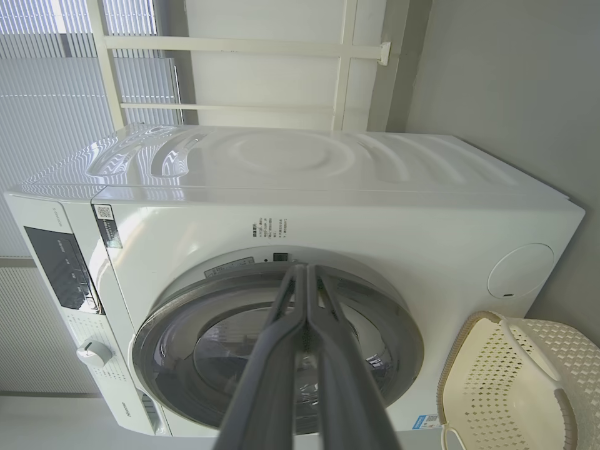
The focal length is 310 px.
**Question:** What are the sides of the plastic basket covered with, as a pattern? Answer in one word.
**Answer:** Holes

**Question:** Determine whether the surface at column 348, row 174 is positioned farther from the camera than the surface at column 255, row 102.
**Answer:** no

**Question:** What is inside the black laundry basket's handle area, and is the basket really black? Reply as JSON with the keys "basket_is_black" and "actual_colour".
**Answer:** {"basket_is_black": false, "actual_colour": "cream"}

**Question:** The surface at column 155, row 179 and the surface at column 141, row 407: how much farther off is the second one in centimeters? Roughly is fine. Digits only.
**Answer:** 15

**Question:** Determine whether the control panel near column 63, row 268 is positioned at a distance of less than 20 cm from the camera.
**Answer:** no

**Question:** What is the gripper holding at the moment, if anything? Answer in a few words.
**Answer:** Nothing, it's empty

